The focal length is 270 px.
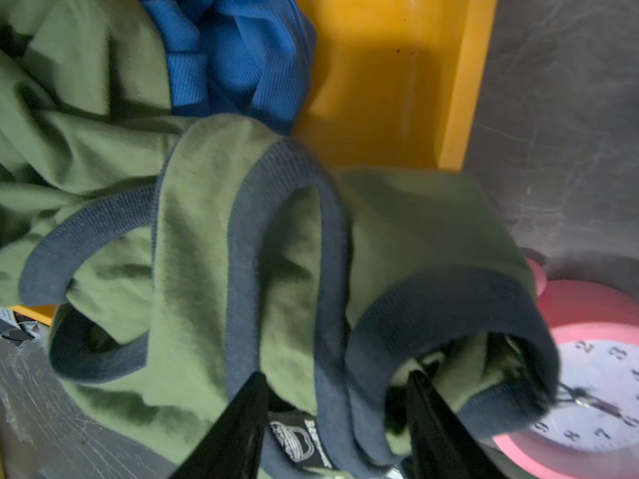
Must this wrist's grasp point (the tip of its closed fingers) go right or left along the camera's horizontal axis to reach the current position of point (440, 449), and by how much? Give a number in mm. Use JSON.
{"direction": "right", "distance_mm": 23}

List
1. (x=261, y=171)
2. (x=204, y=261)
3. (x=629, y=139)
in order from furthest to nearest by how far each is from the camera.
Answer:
(x=629, y=139) → (x=204, y=261) → (x=261, y=171)

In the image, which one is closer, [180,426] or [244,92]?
[180,426]

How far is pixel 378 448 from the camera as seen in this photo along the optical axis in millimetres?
83

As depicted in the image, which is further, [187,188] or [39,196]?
[39,196]

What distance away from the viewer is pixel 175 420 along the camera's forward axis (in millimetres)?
138

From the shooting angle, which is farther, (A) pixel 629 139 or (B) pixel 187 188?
(A) pixel 629 139

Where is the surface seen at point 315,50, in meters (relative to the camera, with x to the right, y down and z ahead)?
(-0.002, -0.105, 0.158)

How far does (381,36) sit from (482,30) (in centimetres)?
8.6

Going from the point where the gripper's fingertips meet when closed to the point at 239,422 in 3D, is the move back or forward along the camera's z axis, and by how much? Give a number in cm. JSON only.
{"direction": "back", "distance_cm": 2.4}

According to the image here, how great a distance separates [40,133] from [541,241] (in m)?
0.264

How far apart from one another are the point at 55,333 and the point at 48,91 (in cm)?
11.8

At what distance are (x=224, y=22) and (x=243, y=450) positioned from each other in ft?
0.615

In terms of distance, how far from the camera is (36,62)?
132mm

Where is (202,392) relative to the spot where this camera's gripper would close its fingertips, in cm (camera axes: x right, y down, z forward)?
(-5.4, 1.3, 2.2)

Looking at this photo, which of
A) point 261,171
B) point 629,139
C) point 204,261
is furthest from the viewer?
point 629,139

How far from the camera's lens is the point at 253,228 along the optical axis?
87 mm

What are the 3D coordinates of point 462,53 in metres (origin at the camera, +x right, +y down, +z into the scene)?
(0.043, -0.052, 0.077)

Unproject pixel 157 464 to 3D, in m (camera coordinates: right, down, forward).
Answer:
(-0.208, 0.269, 0.360)

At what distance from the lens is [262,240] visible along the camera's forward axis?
0.291 ft

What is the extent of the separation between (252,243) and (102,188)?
3.76 inches

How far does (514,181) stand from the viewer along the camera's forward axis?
0.489ft

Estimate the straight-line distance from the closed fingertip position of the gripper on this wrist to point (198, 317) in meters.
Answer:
0.057

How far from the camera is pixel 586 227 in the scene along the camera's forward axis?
0.146m

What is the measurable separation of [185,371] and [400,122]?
0.159m

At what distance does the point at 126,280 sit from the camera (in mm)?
130

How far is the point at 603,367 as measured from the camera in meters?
0.141
